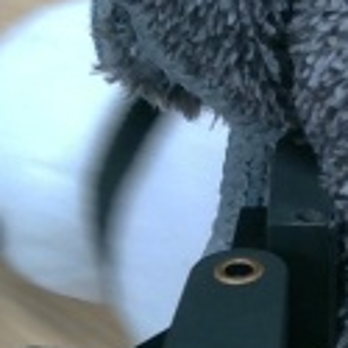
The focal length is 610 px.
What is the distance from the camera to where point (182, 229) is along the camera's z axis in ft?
0.663

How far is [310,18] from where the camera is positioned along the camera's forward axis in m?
0.080

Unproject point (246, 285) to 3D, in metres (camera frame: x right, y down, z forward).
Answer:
(0.008, 0.013, 0.070)

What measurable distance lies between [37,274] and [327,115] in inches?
8.00

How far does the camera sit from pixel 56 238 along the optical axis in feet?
0.789

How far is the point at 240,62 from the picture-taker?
8.6 centimetres

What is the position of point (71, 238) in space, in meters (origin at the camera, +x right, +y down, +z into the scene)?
(-0.035, 0.023, 0.236)

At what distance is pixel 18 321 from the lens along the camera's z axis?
1.039 feet

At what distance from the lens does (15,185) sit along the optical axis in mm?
245

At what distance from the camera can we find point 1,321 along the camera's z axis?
0.321 meters

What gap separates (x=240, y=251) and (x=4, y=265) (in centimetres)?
28.3

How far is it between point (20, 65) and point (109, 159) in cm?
6.3

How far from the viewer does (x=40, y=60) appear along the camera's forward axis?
0.821 ft

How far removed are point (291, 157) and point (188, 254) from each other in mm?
117

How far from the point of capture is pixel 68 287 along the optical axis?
26.1cm

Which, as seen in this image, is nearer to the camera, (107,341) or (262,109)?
(262,109)

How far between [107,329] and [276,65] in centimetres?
22.9

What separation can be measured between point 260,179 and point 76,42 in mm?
165

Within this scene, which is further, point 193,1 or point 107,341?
point 107,341

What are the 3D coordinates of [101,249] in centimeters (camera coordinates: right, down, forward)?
(-2.4, 2.6, 22.6)
